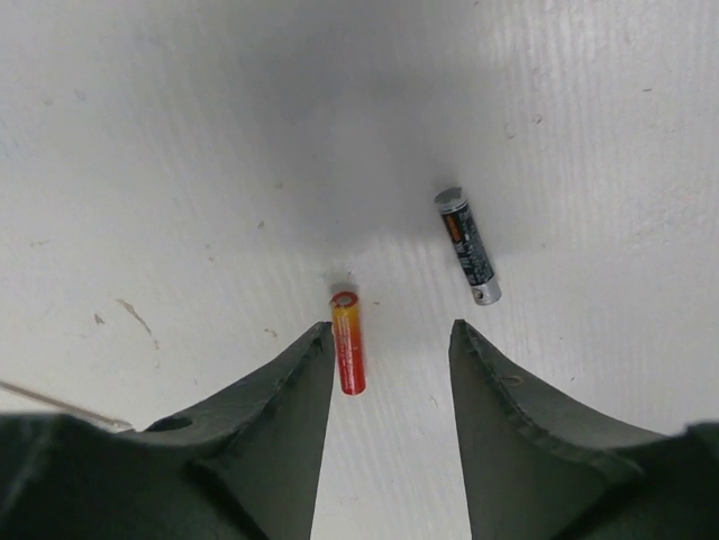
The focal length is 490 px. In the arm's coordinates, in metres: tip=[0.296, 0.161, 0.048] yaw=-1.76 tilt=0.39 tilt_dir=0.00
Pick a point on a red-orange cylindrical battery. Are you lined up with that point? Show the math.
Red-orange cylindrical battery: at (345, 309)
Going straight down, the gripper lands at: (400, 278)
Gap right in the image ≈ -0.020 m
Gap up in the image ≈ -0.011 m
Image right, in the arm's axes = (cos(yaw), sin(yaw)) = (cos(-1.76), sin(-1.76)) = (-0.188, -0.982)
Image up, in the arm's axes = (-sin(yaw), cos(yaw)) = (0.982, -0.188)
Move = gap right × image right + gap up × image up = -0.020 × (-0.188, -0.982) + (-0.011) × (0.982, -0.188) = (-0.007, 0.022) m
Target = tip + move = (0.296, 0.161) + (-0.007, 0.022) = (0.289, 0.183) m
Distance to move = √((-0.007)² + 0.022²) = 0.023 m
Lined up (within 0.02 m)? 0.023 ≥ 0.02, so no
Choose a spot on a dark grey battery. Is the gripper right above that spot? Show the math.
Dark grey battery: at (451, 201)
Going straight down, the gripper lands at: (400, 278)
Gap right in the image ≈ 0.017 m
Gap up in the image ≈ 0.033 m
Image right, in the arm's axes = (cos(yaw), sin(yaw)) = (cos(-1.76), sin(-1.76)) = (-0.188, -0.982)
Image up, in the arm's axes = (-sin(yaw), cos(yaw)) = (0.982, -0.188)
Move = gap right × image right + gap up × image up = 0.017 × (-0.188, -0.982) + 0.033 × (0.982, -0.188) = (0.029, -0.023) m
Target = tip + move = (0.296, 0.161) + (0.029, -0.023) = (0.325, 0.138) m
Distance to move = √(0.029² + (-0.023)²) = 0.037 m
Lined up (within 0.02 m)? 0.037 ≥ 0.02, so no
